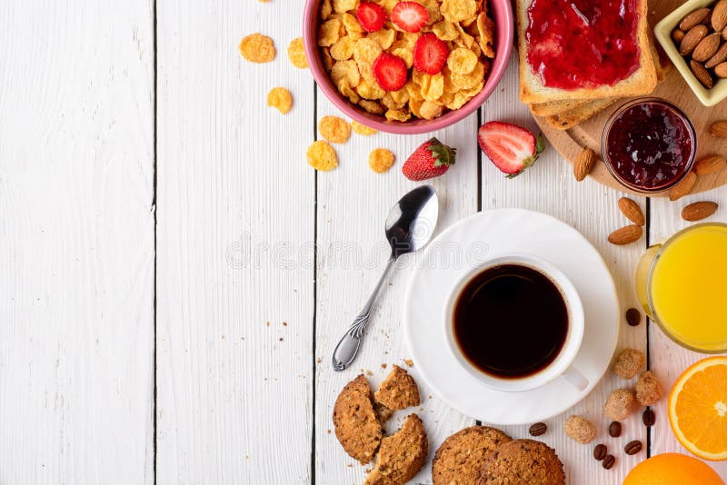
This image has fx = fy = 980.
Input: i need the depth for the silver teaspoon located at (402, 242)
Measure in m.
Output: 0.698 meters
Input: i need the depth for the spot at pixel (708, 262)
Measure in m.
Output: 0.661 meters
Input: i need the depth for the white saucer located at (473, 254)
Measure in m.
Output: 0.680 meters
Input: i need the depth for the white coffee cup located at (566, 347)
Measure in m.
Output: 0.656 meters
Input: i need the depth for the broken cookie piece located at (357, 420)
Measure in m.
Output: 0.700 meters
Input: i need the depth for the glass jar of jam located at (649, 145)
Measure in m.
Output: 0.659 meters
